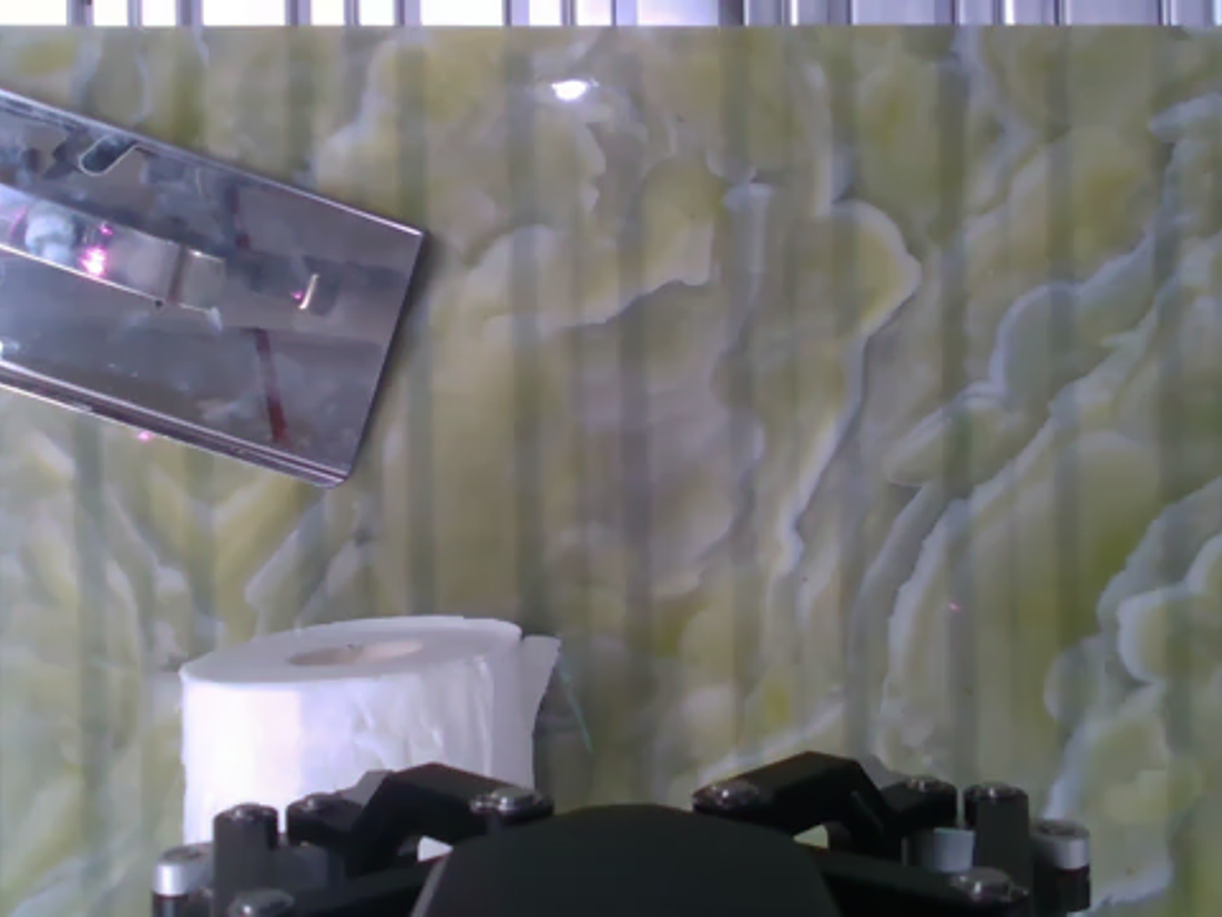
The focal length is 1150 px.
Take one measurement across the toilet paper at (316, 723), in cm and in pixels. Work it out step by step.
Real span ≈ 12.6 cm
Edges: (184, 746), (545, 685)
Apparent span = sqrt((545 - 184)^2 + (746 - 685)^2) = 366 px
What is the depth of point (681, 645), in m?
0.426
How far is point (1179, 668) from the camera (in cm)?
42.9
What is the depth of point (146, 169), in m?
0.417
